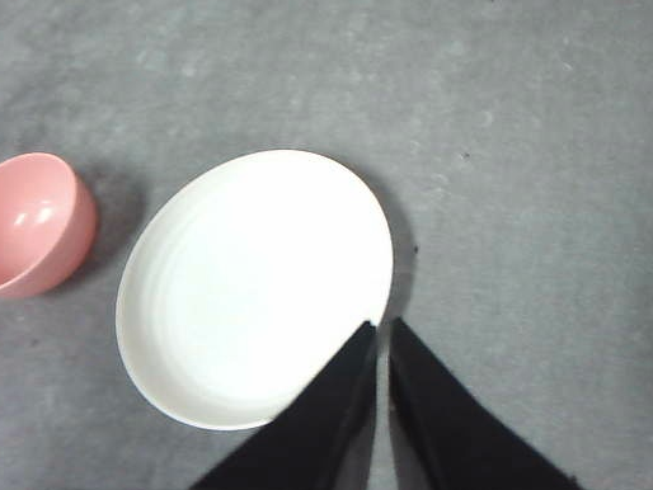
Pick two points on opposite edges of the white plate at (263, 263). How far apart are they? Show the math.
Real span ~ 19.9 cm
Edges: (136, 385), (361, 182)
Span in the image = sqrt((361 - 136)**2 + (385 - 182)**2) = 303 px
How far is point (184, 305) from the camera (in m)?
0.415
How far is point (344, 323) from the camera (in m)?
0.375
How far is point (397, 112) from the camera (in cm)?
46.5
